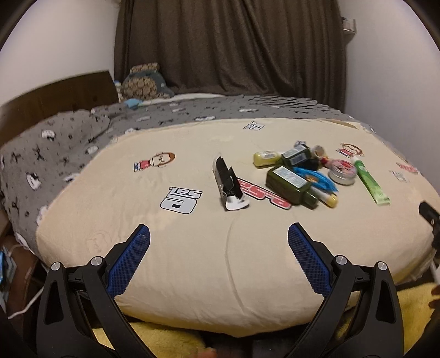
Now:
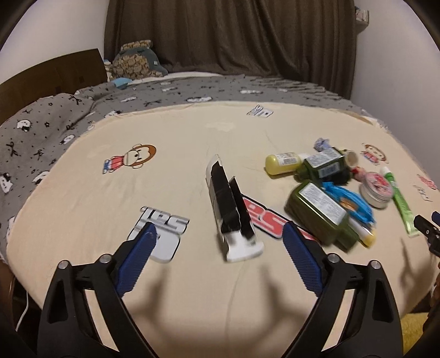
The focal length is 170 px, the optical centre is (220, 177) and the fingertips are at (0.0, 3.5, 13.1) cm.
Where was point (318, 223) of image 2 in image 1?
[288, 190]
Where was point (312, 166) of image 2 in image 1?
[285, 157]
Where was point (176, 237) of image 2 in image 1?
[194, 200]
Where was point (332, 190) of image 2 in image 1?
[300, 171]
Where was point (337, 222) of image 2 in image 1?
[299, 187]
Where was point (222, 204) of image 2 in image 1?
[222, 176]
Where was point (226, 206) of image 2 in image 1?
[225, 177]
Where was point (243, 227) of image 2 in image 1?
[236, 191]
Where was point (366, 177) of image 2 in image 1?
[332, 163]
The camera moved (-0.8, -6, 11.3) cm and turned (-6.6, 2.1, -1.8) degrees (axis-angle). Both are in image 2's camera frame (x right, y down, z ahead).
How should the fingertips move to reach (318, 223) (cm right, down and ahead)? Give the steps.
Same point in image 1: (288, 190)
Lens distortion: too large to triangulate
Estimated depth: about 16.0 cm
Right of the camera: about 10.8 cm
Down from the camera: about 5.1 cm
Offset = (right, down, depth) - fingertips = (10.8, 5.1, 16.0) - (0.0, 3.5, 13.1) = (10.8, 1.6, 2.9) cm
Would closing now pinch that exact spot? no
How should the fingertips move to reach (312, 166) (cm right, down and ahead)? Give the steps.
Same point in image 1: (285, 157)
Lens distortion: too large to triangulate
Estimated depth: about 22.1 cm
Right of the camera: about 13.3 cm
Down from the camera: about -1.6 cm
Offset = (right, down, depth) - fingertips = (13.3, -1.6, 22.1) - (0.0, 3.5, 13.1) = (13.3, -5.1, 9.0) cm
Would closing now pinch that exact spot? no
